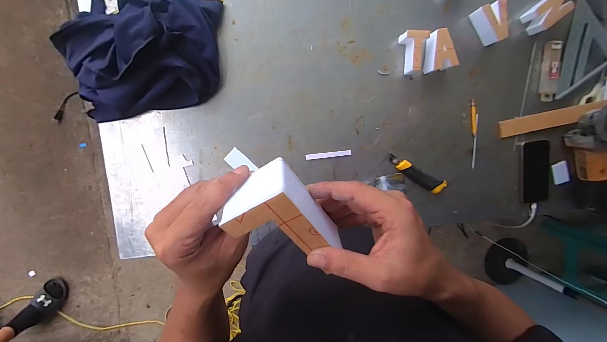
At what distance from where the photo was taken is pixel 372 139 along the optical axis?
2.065 feet

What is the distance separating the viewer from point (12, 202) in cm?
131.4

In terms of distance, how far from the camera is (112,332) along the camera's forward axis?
1462 mm

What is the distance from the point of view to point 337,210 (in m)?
0.254

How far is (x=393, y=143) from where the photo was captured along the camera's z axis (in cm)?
63.6

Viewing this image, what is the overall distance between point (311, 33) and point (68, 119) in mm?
1352

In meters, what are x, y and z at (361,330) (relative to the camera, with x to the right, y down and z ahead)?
(0.061, 0.166, 0.275)

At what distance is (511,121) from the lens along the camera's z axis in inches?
26.12

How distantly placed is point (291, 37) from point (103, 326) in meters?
1.802

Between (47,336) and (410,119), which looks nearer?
(410,119)

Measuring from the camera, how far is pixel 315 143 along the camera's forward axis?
2.024ft

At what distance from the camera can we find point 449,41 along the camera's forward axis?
57.8cm

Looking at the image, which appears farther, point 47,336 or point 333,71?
point 47,336

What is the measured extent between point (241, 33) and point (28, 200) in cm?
150.3

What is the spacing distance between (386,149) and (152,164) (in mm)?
540

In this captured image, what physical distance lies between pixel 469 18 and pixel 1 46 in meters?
1.832

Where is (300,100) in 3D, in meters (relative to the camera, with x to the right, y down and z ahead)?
(-0.007, -0.161, 0.603)

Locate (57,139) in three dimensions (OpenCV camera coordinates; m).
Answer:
(-1.201, -0.152, 1.281)

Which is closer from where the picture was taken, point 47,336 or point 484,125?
point 484,125

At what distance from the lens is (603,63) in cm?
66.9

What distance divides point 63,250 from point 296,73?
5.243 ft

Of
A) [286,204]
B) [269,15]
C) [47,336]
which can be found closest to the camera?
[286,204]

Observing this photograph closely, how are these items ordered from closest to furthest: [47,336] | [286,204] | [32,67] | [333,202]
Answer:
[286,204], [333,202], [32,67], [47,336]
